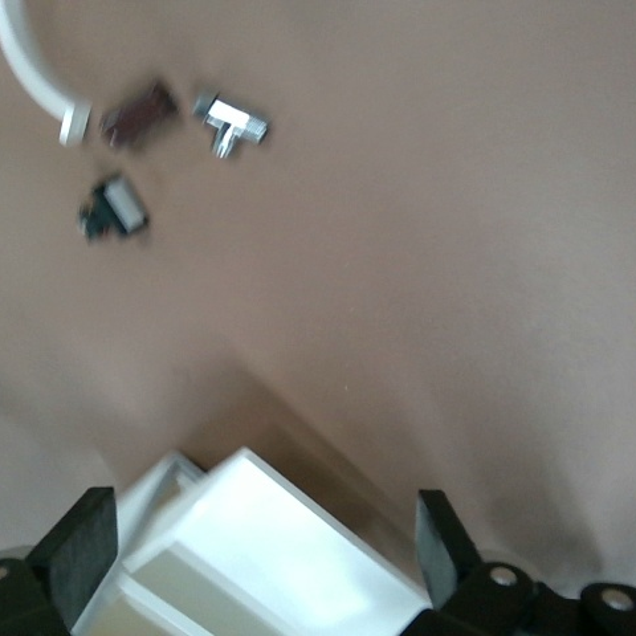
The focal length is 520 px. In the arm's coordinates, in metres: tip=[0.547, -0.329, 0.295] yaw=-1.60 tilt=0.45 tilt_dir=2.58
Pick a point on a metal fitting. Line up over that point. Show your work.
Metal fitting: at (236, 125)
Going straight down, the gripper lands at: (370, 236)
Error right in the picture: about -0.104 m
Error up in the picture: about 0.089 m
Picture right, in the arm's axes = (cos(yaw), sin(yaw)) = (cos(-1.60), sin(-1.60)) = (-0.029, -1.000)
Picture up, in the arm's axes = (-sin(yaw), cos(yaw)) = (1.000, -0.029)
Move = error right * picture right + error up * picture up = -0.104 * (-0.029, -1.000) + 0.089 * (1.000, -0.029) = (0.092, 0.101) m
New position = tip + move = (0.547, -0.329) + (0.092, 0.101) = (0.639, -0.228) m
Distance to move = sqrt(0.092^2 + 0.101^2) = 0.137 m
Lined up before the move (within 0.02 m)? 0.137 >= 0.02, so no
